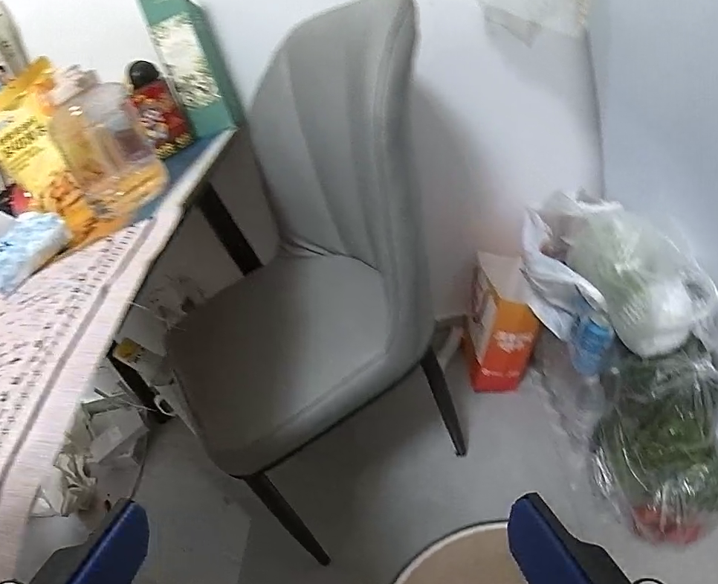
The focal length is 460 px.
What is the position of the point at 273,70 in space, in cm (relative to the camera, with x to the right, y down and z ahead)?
(-15.9, -44.6, 82.4)

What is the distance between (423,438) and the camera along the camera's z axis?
40.64 inches

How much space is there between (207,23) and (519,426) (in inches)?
44.05

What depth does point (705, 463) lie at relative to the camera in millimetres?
590

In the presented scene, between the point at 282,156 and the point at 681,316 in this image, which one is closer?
the point at 681,316

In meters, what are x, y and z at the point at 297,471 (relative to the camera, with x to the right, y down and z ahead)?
(-0.146, 0.429, 1.036)

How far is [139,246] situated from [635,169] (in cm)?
85.8

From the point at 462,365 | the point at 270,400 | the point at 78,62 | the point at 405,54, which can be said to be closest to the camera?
the point at 405,54

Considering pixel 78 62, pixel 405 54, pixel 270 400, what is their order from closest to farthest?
pixel 405 54, pixel 270 400, pixel 78 62

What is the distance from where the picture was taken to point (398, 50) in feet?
1.645

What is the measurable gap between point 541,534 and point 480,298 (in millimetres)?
998

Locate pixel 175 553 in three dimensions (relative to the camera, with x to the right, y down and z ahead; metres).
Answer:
(-0.456, 0.640, 0.937)

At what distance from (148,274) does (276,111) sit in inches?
22.44

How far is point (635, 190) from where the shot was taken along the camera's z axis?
789mm

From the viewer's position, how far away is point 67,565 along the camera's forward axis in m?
0.064

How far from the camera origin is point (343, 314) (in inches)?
29.85

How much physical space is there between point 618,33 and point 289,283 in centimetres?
78.1

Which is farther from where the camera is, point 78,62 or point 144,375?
point 144,375

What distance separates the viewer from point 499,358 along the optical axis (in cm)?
102.0

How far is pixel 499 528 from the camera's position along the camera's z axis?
1.376 feet

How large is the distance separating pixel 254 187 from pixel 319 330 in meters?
0.423

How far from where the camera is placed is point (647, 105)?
621 millimetres

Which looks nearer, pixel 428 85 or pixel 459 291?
pixel 428 85
